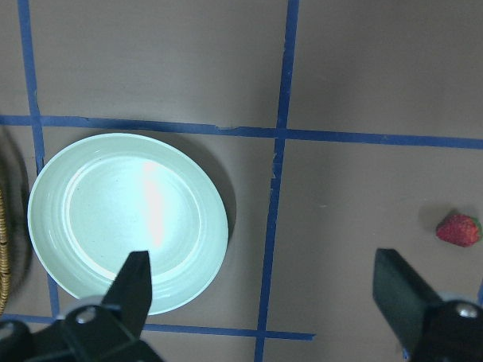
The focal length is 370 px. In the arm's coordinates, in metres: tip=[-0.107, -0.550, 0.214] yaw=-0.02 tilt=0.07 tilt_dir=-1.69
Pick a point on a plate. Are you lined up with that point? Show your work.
Plate: at (118, 194)
Going straight down, the gripper lands at: (252, 149)
Gap right in the image ≈ -0.136 m
Gap up in the image ≈ -0.043 m
Image right, in the arm's axes = (cos(yaw), sin(yaw)) = (cos(-0.02), sin(-0.02)) = (1.000, -0.020)
Image up, in the arm's axes = (-sin(yaw), cos(yaw)) = (0.020, 1.000)
Move = gap right * image right + gap up * image up = -0.136 * (1.000, -0.020) + (-0.043) * (0.020, 1.000) = (-0.137, -0.040) m
Goal = tip + move = (-0.107, -0.550) + (-0.137, -0.040) = (-0.244, -0.590) m
Length of the move = sqrt((-0.137)^2 + (-0.040)^2) = 0.143 m
Lined up (within 0.02 m)? 0.143 >= 0.02, so no
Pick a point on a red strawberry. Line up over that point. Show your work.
Red strawberry: at (459, 230)
Going straight down, the gripper lands at: (252, 149)
Gap right in the image ≈ 0.200 m
Gap up in the image ≈ -0.077 m
Image right, in the arm's axes = (cos(yaw), sin(yaw)) = (cos(-0.02), sin(-0.02)) = (1.000, -0.020)
Image up, in the arm's axes = (-sin(yaw), cos(yaw)) = (0.020, 1.000)
Move = gap right * image right + gap up * image up = 0.200 * (1.000, -0.020) + (-0.077) * (0.020, 1.000) = (0.198, -0.081) m
Goal = tip + move = (-0.107, -0.550) + (0.198, -0.081) = (0.091, -0.631) m
Length of the move = sqrt(0.198^2 + (-0.081)^2) = 0.214 m
Already lined up (within 0.02 m)? 0.214 >= 0.02, so no
